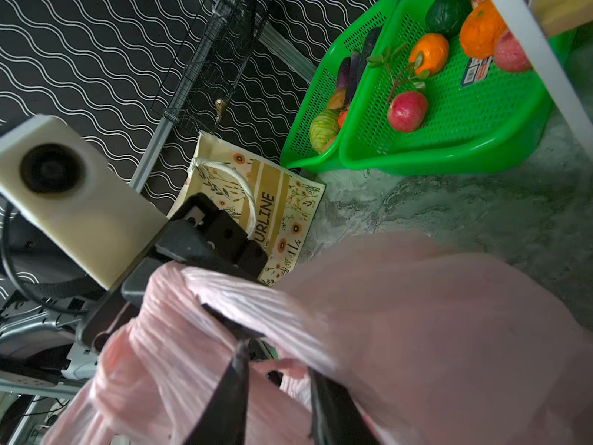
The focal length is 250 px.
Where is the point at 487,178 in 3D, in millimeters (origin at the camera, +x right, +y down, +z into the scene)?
(234, -51, 321)

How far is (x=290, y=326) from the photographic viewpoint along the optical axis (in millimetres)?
80

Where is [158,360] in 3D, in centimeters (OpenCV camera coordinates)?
(-5.1, 4.7, 8.9)

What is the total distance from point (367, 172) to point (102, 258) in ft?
1.541

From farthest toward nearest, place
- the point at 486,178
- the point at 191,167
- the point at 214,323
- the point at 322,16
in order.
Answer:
the point at 322,16 → the point at 191,167 → the point at 486,178 → the point at 214,323

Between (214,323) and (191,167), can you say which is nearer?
(214,323)

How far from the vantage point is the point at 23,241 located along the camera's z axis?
14.9 centimetres

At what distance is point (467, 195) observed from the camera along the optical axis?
1.096 feet

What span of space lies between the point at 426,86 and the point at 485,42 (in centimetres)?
10.8

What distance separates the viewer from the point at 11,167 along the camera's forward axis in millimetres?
86

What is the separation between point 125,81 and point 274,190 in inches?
17.76

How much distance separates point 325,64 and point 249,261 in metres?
0.697

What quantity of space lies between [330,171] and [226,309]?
0.561 m

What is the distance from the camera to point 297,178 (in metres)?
0.603

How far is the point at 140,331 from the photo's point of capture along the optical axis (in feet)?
0.301

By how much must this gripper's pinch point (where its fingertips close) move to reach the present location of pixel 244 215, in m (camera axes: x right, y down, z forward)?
(-0.101, -0.062, 0.412)

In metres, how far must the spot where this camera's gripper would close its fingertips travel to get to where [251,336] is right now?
0.014

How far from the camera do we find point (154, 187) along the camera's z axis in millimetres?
632

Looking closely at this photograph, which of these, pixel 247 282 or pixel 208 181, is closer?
pixel 247 282

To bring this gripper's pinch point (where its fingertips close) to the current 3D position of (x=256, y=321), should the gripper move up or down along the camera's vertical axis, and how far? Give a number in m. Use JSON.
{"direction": "up", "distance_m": 0.017}

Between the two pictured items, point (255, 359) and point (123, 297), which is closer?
point (123, 297)

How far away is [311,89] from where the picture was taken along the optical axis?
69.2cm

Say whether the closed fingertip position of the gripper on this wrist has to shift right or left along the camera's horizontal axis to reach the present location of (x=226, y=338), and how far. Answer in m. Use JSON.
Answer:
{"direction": "left", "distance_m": 0.019}

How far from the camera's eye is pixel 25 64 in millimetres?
485

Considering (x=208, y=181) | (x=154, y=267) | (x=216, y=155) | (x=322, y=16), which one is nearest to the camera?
(x=154, y=267)

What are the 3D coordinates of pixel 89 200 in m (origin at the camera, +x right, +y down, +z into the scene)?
(-0.099, -0.010, 0.112)

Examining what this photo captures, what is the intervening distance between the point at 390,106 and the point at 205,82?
50.8 centimetres
